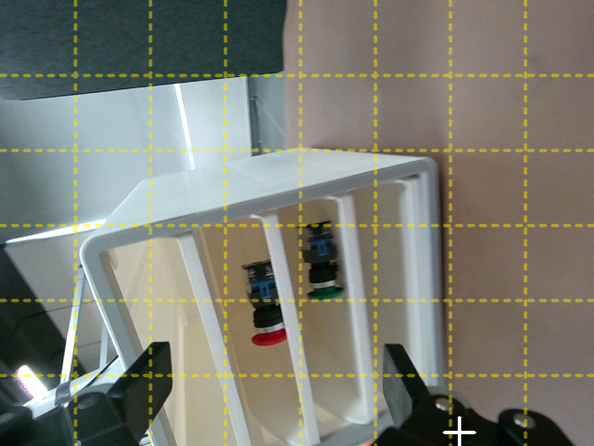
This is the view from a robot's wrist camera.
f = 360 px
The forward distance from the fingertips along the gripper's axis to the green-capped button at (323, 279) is 20.2 cm.
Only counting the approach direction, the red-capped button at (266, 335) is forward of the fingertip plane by 17.4 cm.
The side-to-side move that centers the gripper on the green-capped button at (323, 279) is 3.4 cm right.
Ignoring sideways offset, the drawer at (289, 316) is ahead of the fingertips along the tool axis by 13.9 cm.
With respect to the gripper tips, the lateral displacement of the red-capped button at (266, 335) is 2.2 cm left.
